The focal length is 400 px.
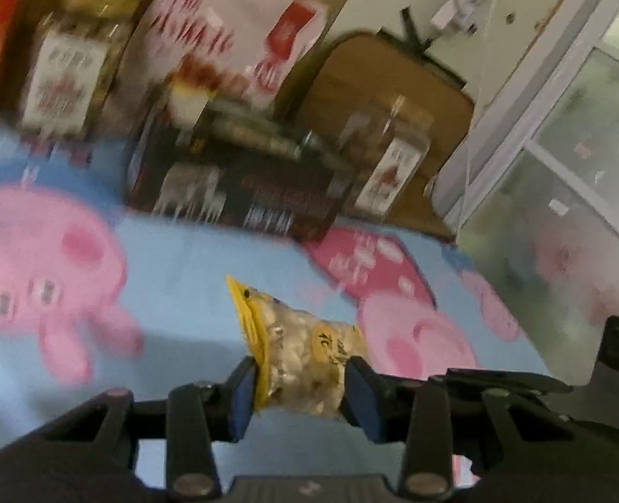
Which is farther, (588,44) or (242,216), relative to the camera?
(588,44)

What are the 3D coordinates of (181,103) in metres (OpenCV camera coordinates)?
(-0.112, -0.132, 0.319)

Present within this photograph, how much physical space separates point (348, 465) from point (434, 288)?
1.021 feet

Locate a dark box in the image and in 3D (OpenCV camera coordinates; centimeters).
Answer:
(236, 186), at (-6.0, -5.5, 32.4)

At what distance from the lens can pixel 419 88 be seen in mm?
601

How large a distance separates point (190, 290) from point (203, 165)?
100 mm

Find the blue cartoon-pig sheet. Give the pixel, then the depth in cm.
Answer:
(173, 271), 26.8 cm

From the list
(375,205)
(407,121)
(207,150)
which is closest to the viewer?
(207,150)

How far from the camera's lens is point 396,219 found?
1.947 feet

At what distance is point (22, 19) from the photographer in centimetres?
26.6

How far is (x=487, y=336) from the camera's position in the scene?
0.459 metres

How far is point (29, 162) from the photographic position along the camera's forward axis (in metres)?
0.272

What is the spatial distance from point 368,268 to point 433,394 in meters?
0.342

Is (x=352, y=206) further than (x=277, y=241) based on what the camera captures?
Yes

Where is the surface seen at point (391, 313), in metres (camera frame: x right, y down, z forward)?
(0.080, 0.060, 0.378)

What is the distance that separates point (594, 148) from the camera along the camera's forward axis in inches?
22.34

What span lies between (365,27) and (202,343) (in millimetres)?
502

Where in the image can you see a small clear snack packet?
(300,361)

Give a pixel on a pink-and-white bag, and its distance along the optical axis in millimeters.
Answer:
(231, 33), 385 millimeters

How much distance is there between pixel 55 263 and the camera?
8.40 inches

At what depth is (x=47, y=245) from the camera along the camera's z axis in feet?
0.722
